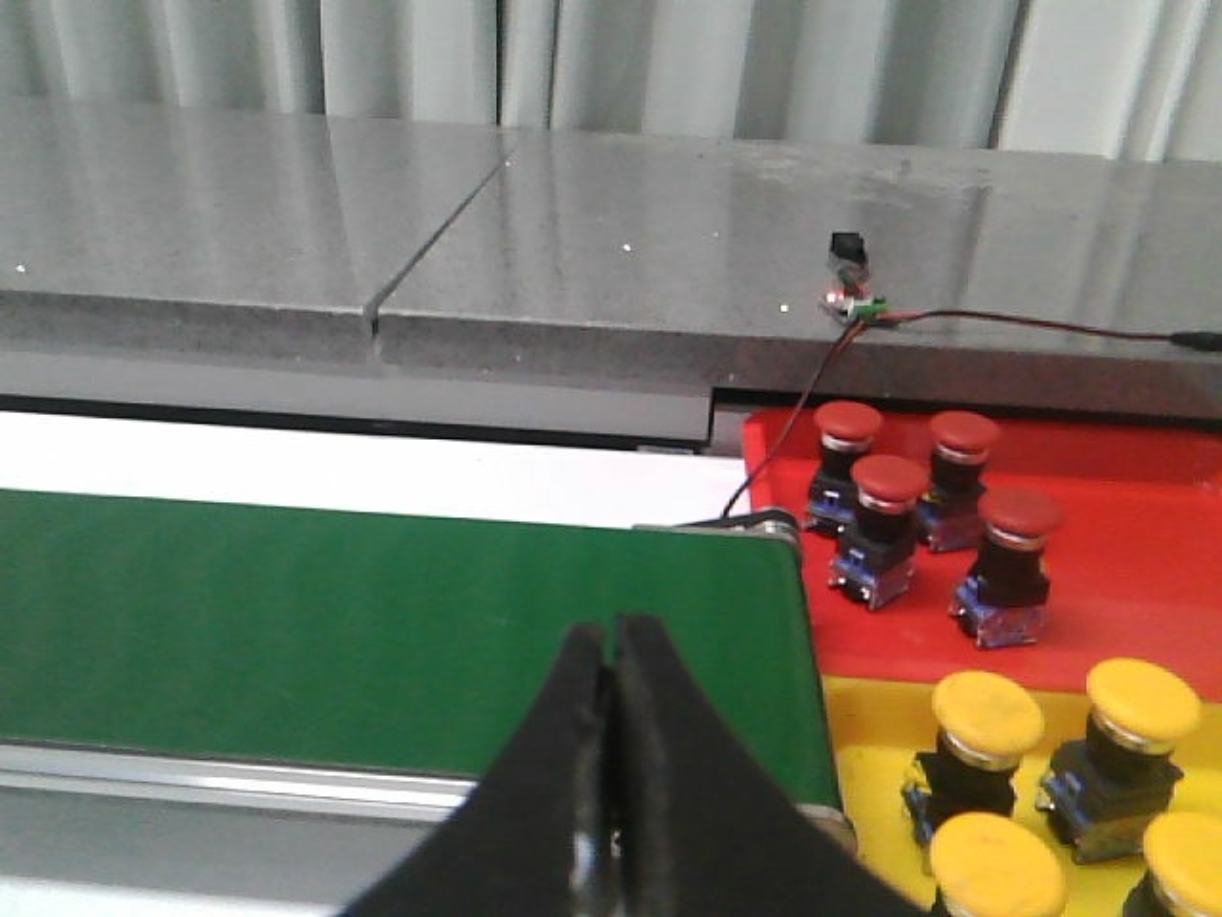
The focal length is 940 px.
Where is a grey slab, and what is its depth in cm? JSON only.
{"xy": [613, 258], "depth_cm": 70.2}
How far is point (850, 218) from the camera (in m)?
0.823
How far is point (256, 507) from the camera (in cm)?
44.1
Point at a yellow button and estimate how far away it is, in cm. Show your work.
Position in the image: (995, 870)
Endpoints: (930, 864), (1058, 864)
Span in the image = 1058 − 930 = 128 px
Physical span ≈ 3.7 cm
Depth = focal length × physical span / span in the image = 940 × 3.7 / 128 = 27.2 cm
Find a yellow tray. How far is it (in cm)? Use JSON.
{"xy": [884, 725], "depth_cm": 41.0}
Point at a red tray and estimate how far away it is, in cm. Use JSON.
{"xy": [1135, 558], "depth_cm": 54.1}
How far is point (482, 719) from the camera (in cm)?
32.9
